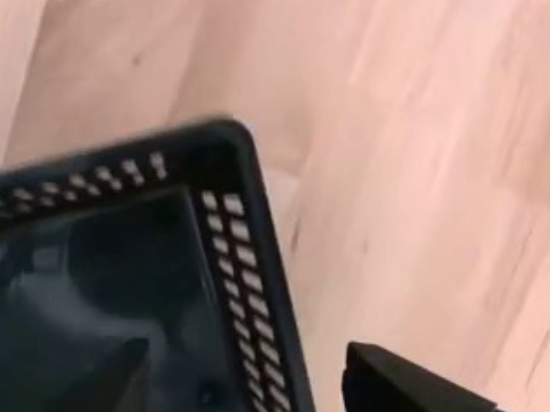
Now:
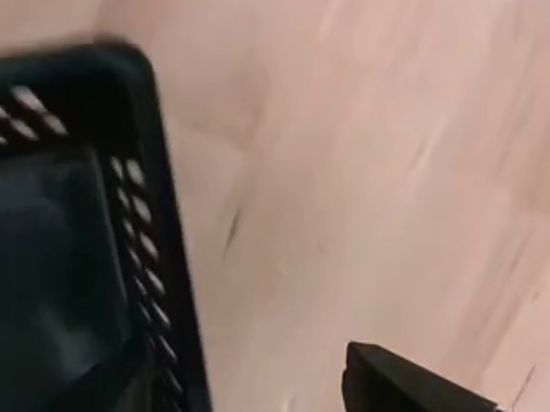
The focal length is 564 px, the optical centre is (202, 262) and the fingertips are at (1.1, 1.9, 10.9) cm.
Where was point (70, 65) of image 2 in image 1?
[197, 137]
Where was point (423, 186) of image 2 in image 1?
[443, 193]
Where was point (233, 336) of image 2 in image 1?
[301, 323]
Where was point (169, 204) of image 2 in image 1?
[267, 224]
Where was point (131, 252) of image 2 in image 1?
[221, 263]
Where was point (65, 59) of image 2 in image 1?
[194, 134]
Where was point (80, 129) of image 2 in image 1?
[181, 175]
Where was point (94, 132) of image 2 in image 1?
[193, 176]
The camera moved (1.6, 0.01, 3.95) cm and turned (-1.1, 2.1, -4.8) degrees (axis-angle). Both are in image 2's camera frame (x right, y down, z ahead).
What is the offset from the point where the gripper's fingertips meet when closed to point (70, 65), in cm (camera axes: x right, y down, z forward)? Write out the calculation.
Same point in image 1: (197, 137)
Lens distortion: small
Corrected for the turn = (197, 137) rotated by (1.1, -2.1, 4.8) degrees = (187, 125)
Disparity in x = 187 − 70 = 117 px
Pixels from centre = 187 − 202 = -15 px
Depth = (focal length × move right − pixels from centre × move ahead) / disparity = (564 × 1.6 − (-15) × 3.95) / 117 = (902.4 − (-59.25)) / 117 = 961.65 / 117 = 8.2 cm
Right of the camera = (x − centre x) × depth / focal length = (70 − 202) × 8.2 / 564 = -1.9 cm
Down from the camera = (y − centre y) × depth / focal length = (65 − 262) × 8.2 / 564 = -2.9 cm
From the fingertips = (right, down, depth) − fingertips = (-1.9, -2.9, 8.2) − (1.1, 1.9, 10.9) = (-3.0, -4.8, -2.7) cm
Would closing now pinch that exact spot? no
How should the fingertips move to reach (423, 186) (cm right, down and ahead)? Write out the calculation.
Same point in image 1: (443, 193)
Lens distortion: small
Corrected for the turn = (443, 193) rotated by (1.1, -2.1, 4.8) degrees = (425, 202)
Disparity in y = 202 − 186 = 16 px
Pixels from centre = 202 − 262 = -60 px
Depth = (focal length × move down − pixels from centre × move ahead) / disparity = (564 × 0.01 − (-60) × 3.95) / 16 = (5.64 − (-237)) / 16 = 242.64 / 16 = 15.2 cm
Right of the camera = (x − centre x) × depth / focal length = (423 − 202) × 15.2 / 564 = 6.0 cm
Down from the camera = (y − centre y) × depth / focal length = (186 − 262) × 15.2 / 564 = -2.0 cm
From the fingertips = (right, down, depth) − fingertips = (6.0, -2.0, 15.2) − (1.1, 1.9, 10.9) = (4.9, -3.9, 4.3) cm
Would closing now pinch that exact spot? no
